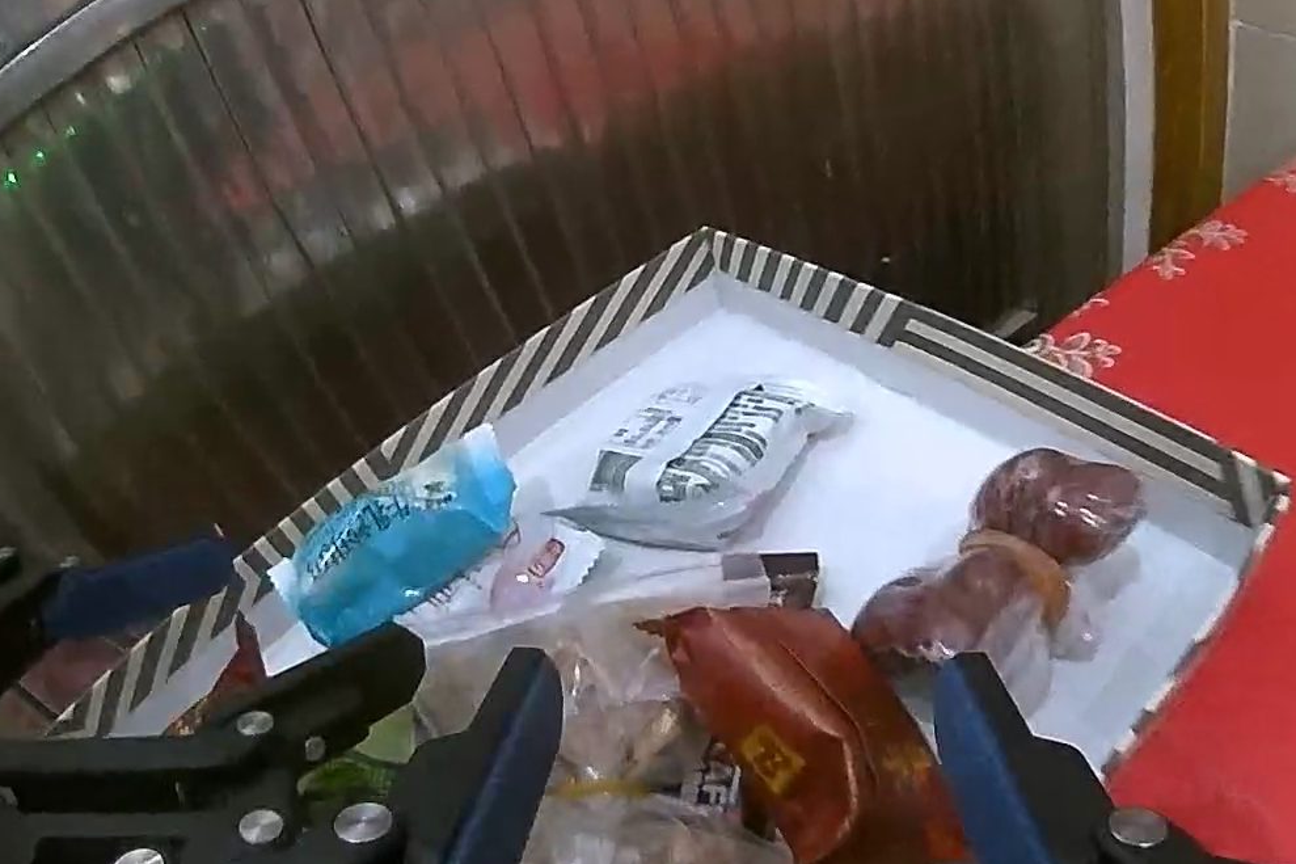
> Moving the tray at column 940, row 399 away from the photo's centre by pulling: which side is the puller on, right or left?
Right
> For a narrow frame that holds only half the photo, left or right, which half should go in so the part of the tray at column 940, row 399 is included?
Right
